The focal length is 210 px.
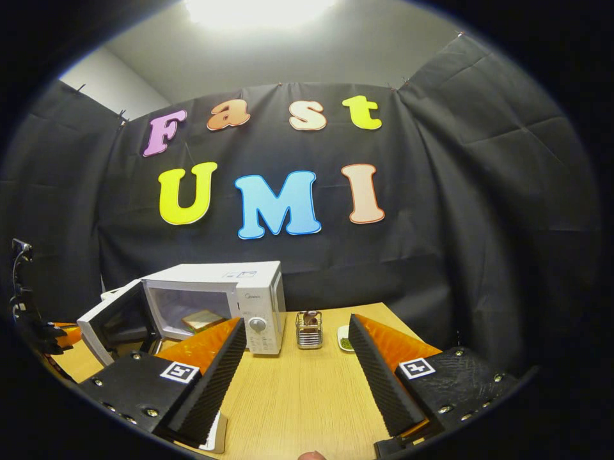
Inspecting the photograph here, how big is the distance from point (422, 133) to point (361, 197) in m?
0.542

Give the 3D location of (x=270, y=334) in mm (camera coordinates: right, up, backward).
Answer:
(-86, -287, -432)

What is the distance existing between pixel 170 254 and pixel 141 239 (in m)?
0.204

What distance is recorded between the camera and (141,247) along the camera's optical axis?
0.773 m

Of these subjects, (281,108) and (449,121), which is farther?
(281,108)

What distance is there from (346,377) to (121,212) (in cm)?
126.5

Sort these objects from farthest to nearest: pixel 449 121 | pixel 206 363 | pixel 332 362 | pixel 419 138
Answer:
pixel 419 138 → pixel 449 121 → pixel 332 362 → pixel 206 363

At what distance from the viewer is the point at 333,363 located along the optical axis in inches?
15.75

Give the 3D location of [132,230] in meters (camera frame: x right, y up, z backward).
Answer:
(-0.892, 0.004, -0.769)

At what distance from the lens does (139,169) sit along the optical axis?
2.578ft

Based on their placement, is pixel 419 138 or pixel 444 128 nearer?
pixel 444 128

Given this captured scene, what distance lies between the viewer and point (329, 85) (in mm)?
901

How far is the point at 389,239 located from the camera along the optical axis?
0.840m

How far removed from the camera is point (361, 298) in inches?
32.02

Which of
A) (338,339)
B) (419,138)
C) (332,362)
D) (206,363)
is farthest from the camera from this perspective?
(419,138)

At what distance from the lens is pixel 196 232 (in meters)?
0.811

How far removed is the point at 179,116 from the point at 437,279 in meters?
1.622

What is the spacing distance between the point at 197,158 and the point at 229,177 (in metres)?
0.217

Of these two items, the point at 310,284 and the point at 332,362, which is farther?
the point at 310,284

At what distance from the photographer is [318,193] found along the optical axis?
0.850 meters

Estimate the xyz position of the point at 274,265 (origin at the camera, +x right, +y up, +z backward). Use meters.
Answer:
(-0.105, -0.132, -0.658)

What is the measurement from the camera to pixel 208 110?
841 millimetres

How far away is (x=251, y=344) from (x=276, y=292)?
0.177 meters
